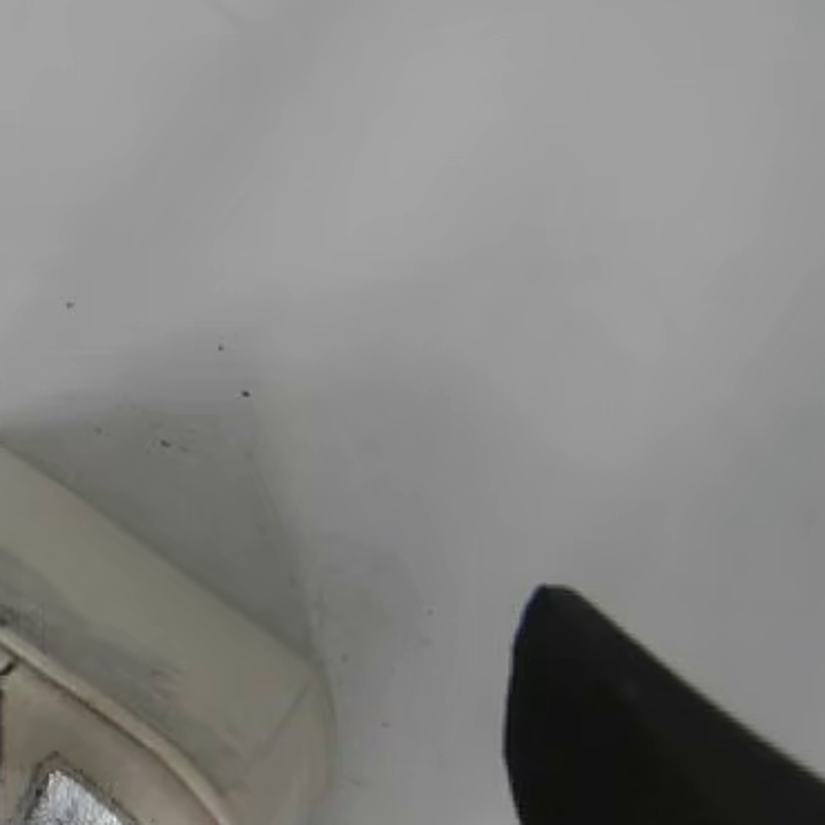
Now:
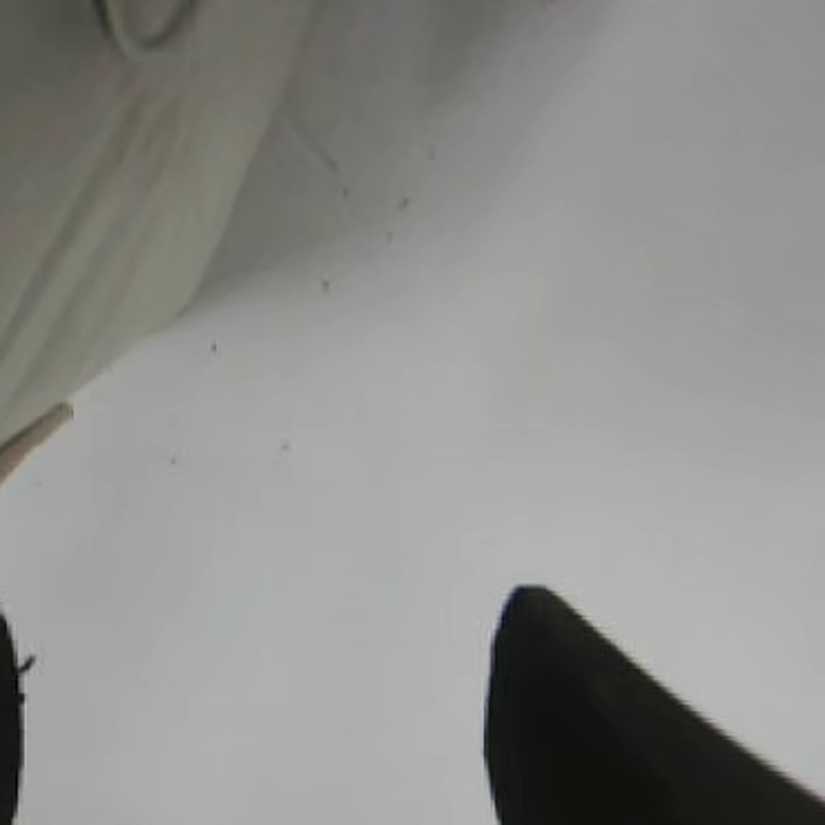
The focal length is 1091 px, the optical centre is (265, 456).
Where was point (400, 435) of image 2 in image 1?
out of view
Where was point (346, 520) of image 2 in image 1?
out of view
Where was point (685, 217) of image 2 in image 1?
out of view
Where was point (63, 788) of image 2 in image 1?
out of view
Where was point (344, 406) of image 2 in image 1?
out of view
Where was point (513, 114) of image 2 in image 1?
out of view
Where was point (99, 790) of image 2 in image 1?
out of view
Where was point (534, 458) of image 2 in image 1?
out of view
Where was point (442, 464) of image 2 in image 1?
out of view
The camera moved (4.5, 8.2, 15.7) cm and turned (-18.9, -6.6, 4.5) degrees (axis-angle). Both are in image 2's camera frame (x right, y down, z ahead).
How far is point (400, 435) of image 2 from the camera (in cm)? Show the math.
In image 1: out of view, so can't triangulate
Depth by eye ≈ 22.2 cm
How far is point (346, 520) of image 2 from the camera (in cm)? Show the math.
In image 1: out of view, so can't triangulate
Depth by eye ≈ 23.2 cm
